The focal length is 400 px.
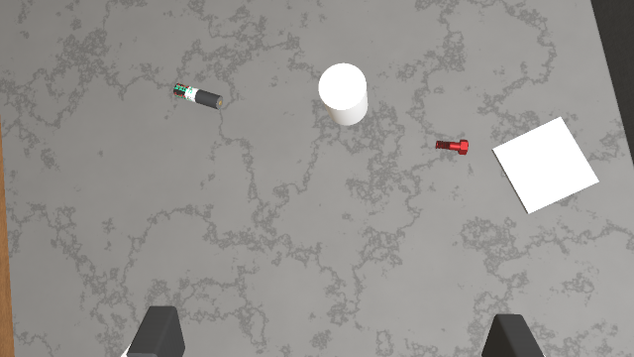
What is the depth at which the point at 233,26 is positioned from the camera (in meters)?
0.423

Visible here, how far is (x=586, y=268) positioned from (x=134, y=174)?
0.445 m

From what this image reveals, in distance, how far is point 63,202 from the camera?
43.2 centimetres

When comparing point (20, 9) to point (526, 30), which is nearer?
point (526, 30)

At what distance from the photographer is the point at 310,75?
40.5 cm

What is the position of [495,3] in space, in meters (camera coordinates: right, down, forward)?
(0.172, -0.168, 0.384)

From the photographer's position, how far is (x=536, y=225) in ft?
1.176

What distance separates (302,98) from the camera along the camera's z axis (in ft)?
1.324

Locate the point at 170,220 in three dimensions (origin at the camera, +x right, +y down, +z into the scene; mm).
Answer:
(-151, 43, 412)

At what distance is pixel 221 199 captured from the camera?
15.97 inches

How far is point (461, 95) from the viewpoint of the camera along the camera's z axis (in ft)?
1.246

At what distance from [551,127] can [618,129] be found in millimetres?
58

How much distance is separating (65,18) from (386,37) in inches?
14.33

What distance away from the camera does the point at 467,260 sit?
1.195 ft

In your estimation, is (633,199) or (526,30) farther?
(526,30)

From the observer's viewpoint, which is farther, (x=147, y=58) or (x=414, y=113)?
(x=147, y=58)

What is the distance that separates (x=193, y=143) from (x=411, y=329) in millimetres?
283
